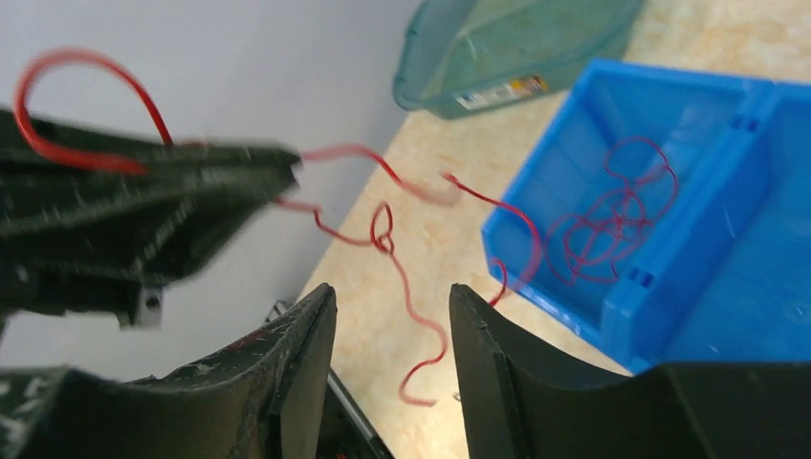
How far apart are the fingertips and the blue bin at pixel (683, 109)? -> Approximately 36.2 centimeters.
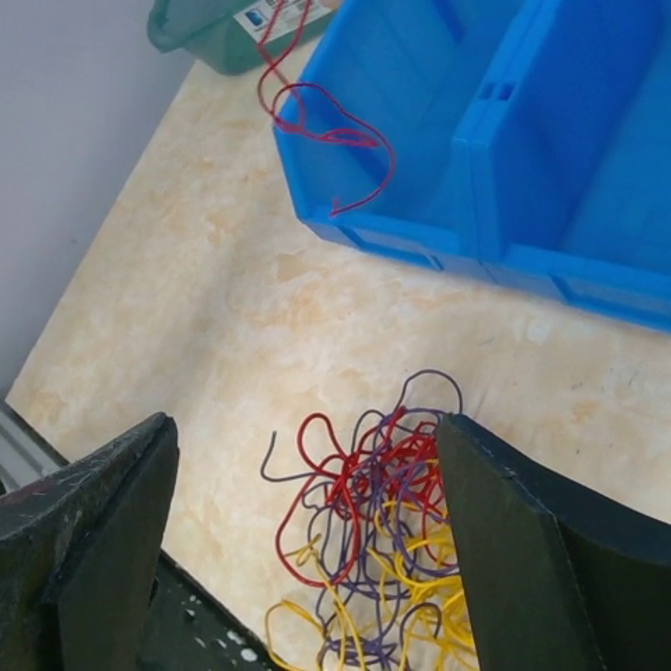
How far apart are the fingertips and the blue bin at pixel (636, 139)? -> Approximately 32.2 centimeters.
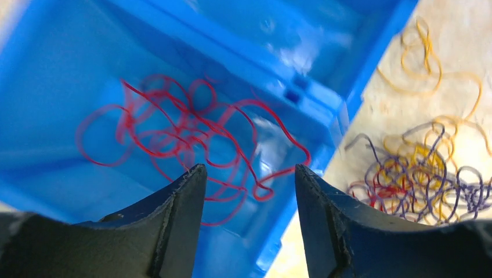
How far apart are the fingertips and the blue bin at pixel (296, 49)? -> Approximately 17.8 centimeters.
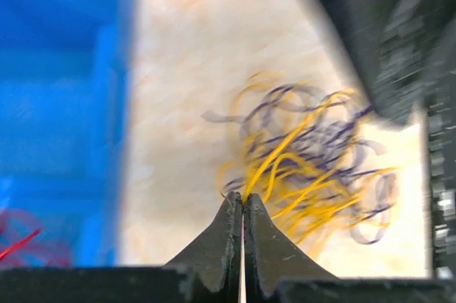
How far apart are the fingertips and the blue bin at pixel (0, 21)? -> Approximately 29.0 centimeters.
